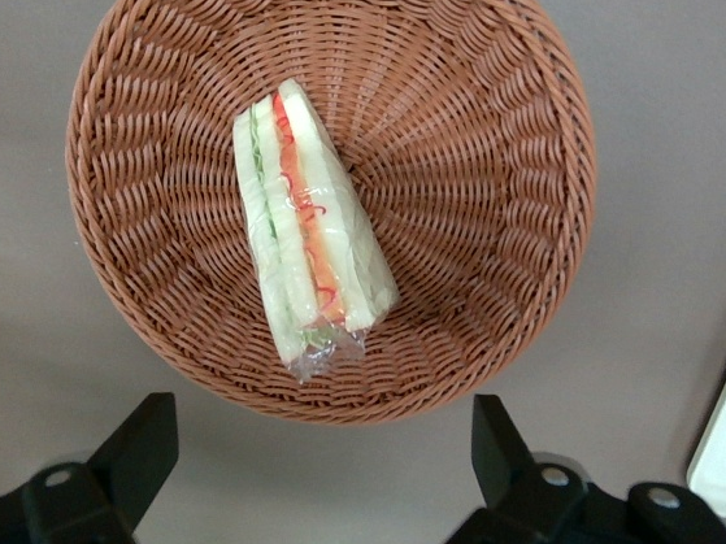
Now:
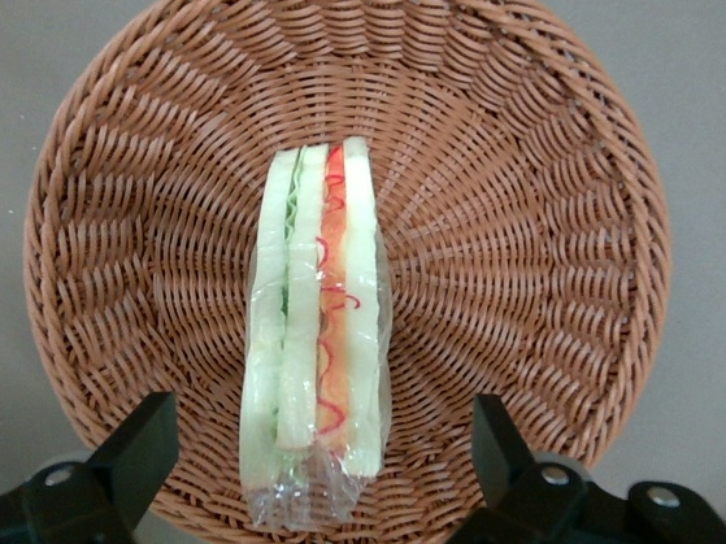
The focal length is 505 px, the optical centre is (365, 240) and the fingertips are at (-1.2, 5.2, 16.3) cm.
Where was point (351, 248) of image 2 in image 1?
[307, 170]
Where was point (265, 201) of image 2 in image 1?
[238, 160]
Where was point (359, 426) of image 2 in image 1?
[345, 295]
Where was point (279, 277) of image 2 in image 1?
[263, 212]
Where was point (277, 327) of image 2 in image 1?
[271, 248]
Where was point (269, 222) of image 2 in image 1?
[244, 176]
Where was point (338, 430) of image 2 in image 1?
[333, 303]
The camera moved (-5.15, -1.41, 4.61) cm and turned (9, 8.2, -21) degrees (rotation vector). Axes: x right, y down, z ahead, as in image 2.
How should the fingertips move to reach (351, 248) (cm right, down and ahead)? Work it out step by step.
In image 1: (307, 170)
Lens distortion: small
With the camera's turn undone = (307, 170) rotated by (-9, -8.2, 21) degrees = (250, 218)
Disparity in x = 250 − 351 = -101 px
Pixels from centre = 250 − 365 = -115 px
Depth = (focal length × move right − pixels from centre × move ahead) / disparity = (505 × (-5.15) − (-115) × 4.61) / (-101) = (-2600.75 − (-530.15)) / (-101) = -2070.6 / (-101) = 20.5 cm
Right of the camera = (x − centre x) × depth / focal length = (351 − 365) × 20.5 / 505 = -0.6 cm
Down from the camera = (y − centre y) × depth / focal length = (248 − 240) × 20.5 / 505 = 0.3 cm
Offset = (right, down, depth) − fingertips = (-0.6, 0.3, 20.5) − (-1.2, 5.2, 16.3) = (0.6, -4.9, 4.2) cm
Would closing now pinch that exact spot? no
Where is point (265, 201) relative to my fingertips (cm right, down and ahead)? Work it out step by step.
In image 1: (238, 160)
Lens distortion: small
With the camera's turn undone = (238, 160) rotated by (-9, -8.2, 21) degrees = (187, 182)
Disparity in x = 187 − 265 = -78 px
Pixels from centre = 187 − 365 = -178 px
Depth = (focal length × move right − pixels from centre × move ahead) / disparity = (505 × (-5.15) − (-178) × 4.61) / (-78) = (-2600.75 − (-820.58)) / (-78) = -1780.17 / (-78) = 22.8 cm
Right of the camera = (x − centre x) × depth / focal length = (265 − 365) × 22.8 / 505 = -4.5 cm
Down from the camera = (y − centre y) × depth / focal length = (201 − 240) × 22.8 / 505 = -1.8 cm
Offset = (right, down, depth) − fingertips = (-4.5, -1.8, 22.8) − (-1.2, 5.2, 16.3) = (-3.3, -7.0, 6.5) cm
Would closing now pinch that exact spot? no
